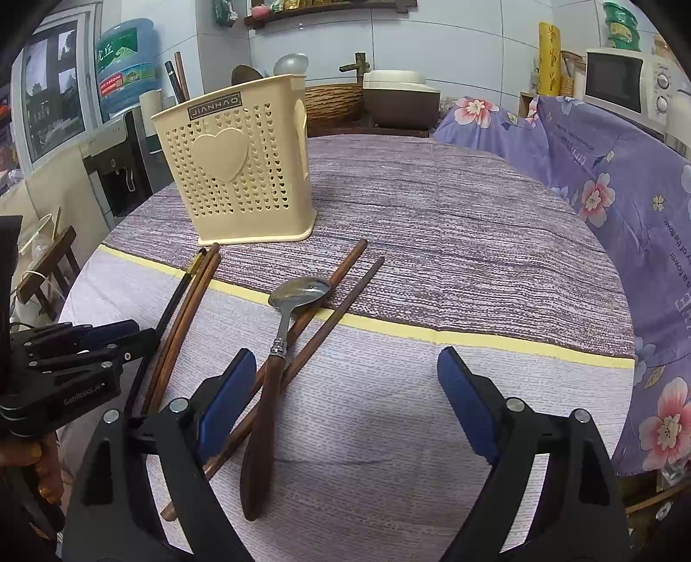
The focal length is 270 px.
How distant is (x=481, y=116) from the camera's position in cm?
59.2

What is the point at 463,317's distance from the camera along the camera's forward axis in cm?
17.2

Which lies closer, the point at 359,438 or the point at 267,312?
the point at 359,438

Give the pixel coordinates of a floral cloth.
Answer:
[605,195]

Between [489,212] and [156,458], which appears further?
[489,212]

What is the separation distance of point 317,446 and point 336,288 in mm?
118

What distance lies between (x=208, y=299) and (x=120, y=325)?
0.085 metres

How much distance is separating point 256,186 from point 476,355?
220mm

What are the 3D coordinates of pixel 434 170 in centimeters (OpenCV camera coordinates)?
(14.1, -17.3, 38.5)

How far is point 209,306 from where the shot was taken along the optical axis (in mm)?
196

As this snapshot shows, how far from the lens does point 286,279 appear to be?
8.49 inches

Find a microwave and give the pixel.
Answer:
(622, 82)

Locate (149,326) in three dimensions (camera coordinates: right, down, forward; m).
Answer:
(-0.170, 0.041, 0.180)

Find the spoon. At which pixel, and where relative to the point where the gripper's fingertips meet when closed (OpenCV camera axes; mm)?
(277,359), offset (-41, 9, 14)

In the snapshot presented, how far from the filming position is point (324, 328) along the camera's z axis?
174 millimetres

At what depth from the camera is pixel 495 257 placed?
21.8 cm

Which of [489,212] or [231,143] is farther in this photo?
[489,212]

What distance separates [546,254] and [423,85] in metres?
0.639

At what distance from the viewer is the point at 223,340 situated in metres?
0.171

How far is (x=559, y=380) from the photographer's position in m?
0.123
